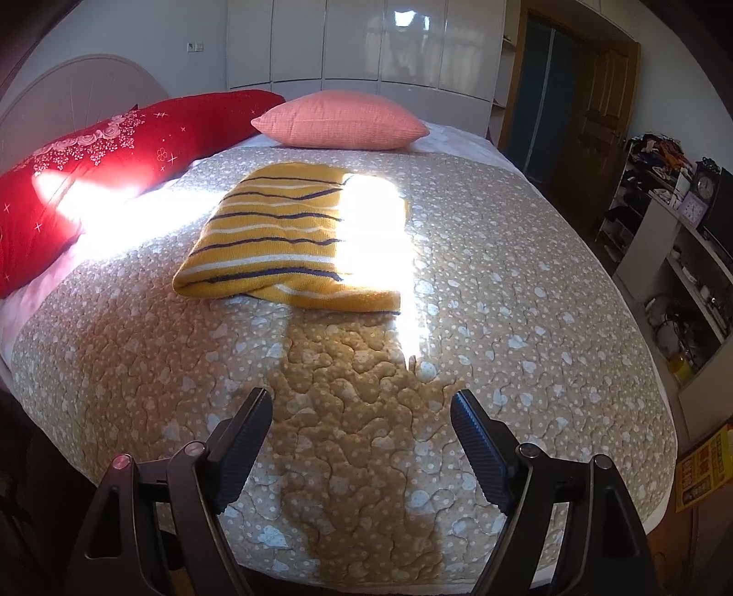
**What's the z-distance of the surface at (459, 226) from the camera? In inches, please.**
15.3 in, roughly.

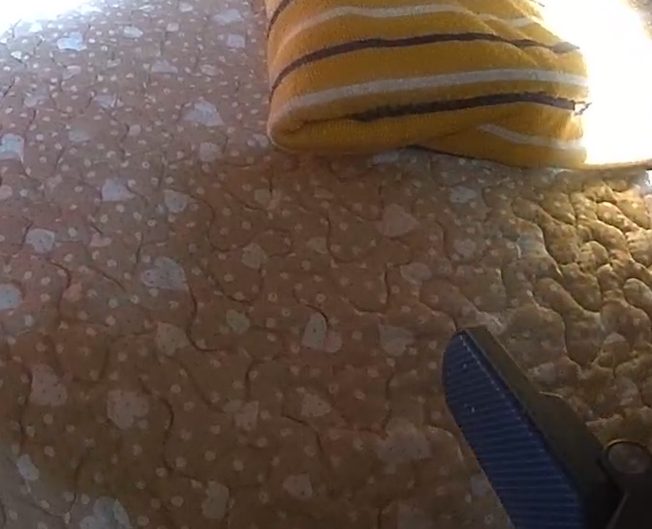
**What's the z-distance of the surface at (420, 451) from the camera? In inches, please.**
7.9 in, roughly.

